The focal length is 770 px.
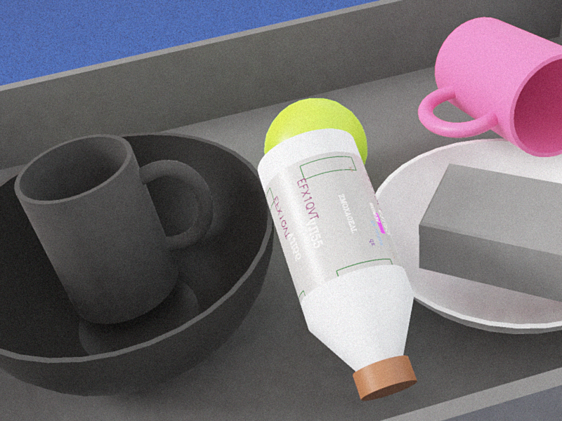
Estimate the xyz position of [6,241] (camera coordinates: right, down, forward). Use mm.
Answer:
(-179, 20, 501)

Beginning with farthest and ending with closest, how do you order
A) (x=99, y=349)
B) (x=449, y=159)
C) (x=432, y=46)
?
(x=432, y=46), (x=449, y=159), (x=99, y=349)

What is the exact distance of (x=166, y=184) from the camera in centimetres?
53.6

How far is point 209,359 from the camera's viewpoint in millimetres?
472

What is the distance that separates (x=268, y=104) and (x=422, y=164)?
7.62 inches

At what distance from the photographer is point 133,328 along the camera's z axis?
0.493 m

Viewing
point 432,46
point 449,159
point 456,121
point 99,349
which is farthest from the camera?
point 432,46

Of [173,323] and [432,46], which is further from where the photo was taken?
[432,46]

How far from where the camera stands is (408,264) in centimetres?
49.5

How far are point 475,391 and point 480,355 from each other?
2.6cm

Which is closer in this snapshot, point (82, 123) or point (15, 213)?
point (15, 213)

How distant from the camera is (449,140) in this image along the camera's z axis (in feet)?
2.012

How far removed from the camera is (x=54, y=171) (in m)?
0.483

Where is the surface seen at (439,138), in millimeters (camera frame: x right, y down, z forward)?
(127, -58, 617)

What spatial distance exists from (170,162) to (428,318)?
186mm

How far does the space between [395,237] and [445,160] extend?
0.244 feet

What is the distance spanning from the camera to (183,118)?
0.667 metres

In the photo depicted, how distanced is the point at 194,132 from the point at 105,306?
23.2cm

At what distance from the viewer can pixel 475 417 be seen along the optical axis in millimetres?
345

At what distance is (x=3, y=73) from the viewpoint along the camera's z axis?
225.7cm

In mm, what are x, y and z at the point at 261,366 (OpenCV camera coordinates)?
(-12, 94, 464)

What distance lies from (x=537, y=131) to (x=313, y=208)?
217mm
